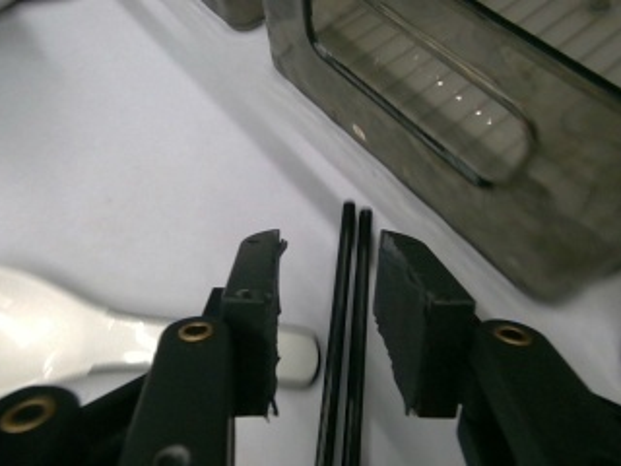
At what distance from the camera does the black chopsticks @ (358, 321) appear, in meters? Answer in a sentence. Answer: The distance between the lens and the black chopsticks @ (358, 321) is 0.136 meters.
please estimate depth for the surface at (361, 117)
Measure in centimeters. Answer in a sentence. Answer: From where the picture was taken, the surface at (361, 117) is about 15.1 centimeters away.
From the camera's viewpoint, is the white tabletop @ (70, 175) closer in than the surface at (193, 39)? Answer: yep
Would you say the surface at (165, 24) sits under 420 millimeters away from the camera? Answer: yep
